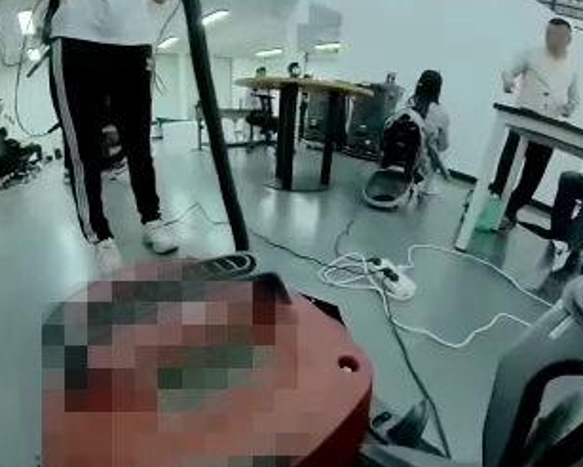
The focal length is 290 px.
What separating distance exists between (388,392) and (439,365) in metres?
0.199

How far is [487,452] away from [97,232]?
1.380 meters

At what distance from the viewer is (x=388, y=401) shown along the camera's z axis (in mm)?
563

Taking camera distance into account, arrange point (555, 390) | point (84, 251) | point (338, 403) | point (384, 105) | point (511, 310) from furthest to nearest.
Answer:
point (384, 105), point (84, 251), point (511, 310), point (555, 390), point (338, 403)

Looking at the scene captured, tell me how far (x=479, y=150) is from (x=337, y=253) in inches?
140.08

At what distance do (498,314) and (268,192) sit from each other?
5.526ft

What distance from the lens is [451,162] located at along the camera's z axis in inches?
153.03

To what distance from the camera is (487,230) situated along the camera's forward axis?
1852mm

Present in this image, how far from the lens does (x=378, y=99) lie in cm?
380.6

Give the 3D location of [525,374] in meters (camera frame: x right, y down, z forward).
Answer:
(0.133, 0.074, 0.118)

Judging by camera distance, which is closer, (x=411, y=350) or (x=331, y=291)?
(x=411, y=350)

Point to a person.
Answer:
(109, 35)

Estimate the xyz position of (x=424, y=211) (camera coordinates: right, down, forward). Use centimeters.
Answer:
(98.0, -19.5, 204.6)

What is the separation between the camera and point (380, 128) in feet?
12.767

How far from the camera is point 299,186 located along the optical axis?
2.345 m

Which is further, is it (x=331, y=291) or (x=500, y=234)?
(x=500, y=234)

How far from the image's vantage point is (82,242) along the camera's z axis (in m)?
1.388

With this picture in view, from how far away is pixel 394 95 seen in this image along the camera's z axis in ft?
12.222
